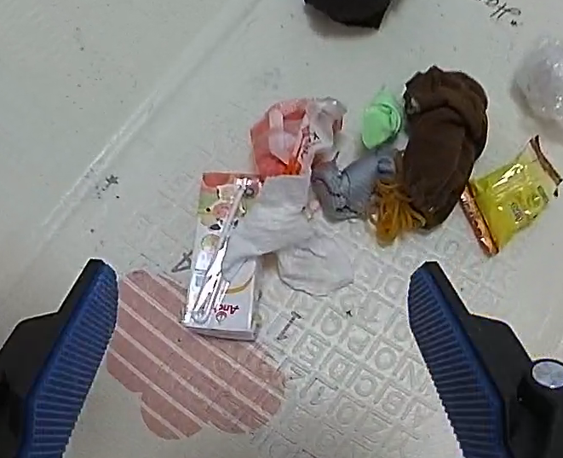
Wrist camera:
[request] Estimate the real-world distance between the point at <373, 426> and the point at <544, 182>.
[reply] 225 mm
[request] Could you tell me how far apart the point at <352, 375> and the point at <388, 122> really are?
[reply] 193 mm
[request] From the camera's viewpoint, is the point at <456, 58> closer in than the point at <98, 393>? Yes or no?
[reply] No
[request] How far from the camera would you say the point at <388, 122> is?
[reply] 392 mm
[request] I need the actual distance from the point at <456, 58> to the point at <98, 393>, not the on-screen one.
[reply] 424 mm
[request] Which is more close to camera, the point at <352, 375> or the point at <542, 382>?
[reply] The point at <542, 382>
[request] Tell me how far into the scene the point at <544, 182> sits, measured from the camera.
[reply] 376 mm
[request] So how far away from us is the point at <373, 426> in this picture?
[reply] 364 mm
